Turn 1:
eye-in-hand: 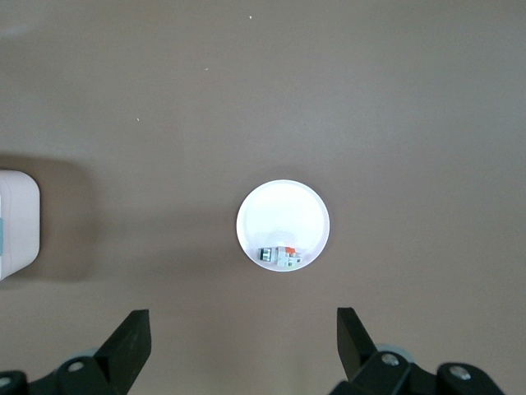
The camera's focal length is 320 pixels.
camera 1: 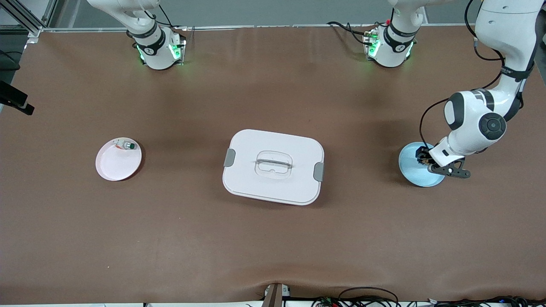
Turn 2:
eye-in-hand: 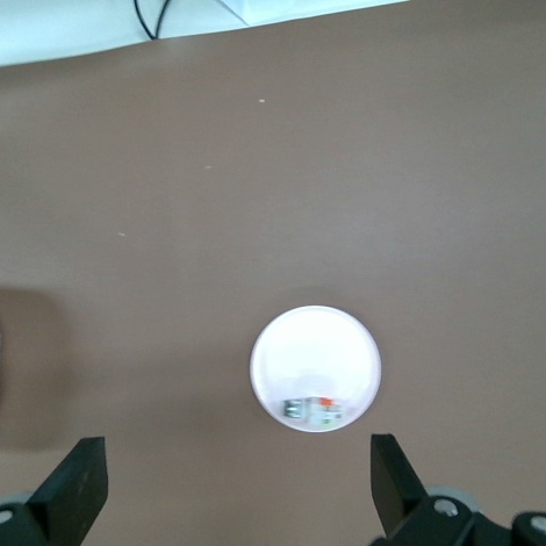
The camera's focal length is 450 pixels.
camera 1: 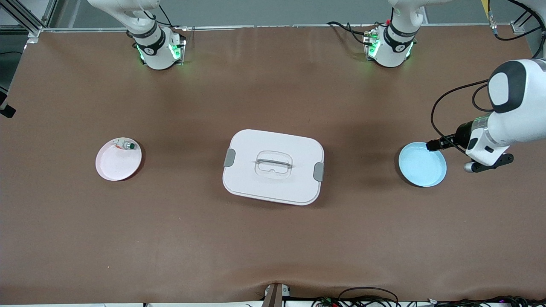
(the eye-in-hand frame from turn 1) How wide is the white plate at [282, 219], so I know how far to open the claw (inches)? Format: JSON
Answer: {"result_in": 7.3}
